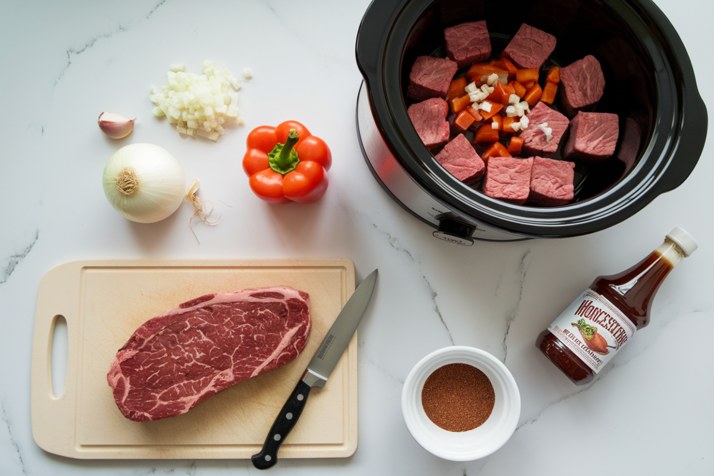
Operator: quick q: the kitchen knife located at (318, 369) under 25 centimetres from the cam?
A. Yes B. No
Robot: B. No
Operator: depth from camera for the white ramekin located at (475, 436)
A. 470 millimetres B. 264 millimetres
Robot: A. 470 millimetres
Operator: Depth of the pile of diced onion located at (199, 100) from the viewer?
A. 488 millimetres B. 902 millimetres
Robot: A. 488 millimetres
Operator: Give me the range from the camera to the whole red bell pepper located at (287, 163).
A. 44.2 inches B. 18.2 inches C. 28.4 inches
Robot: B. 18.2 inches
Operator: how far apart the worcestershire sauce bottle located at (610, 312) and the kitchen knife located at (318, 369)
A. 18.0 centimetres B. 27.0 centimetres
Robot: B. 27.0 centimetres
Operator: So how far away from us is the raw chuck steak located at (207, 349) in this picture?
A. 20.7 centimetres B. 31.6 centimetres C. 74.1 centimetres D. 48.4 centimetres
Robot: D. 48.4 centimetres
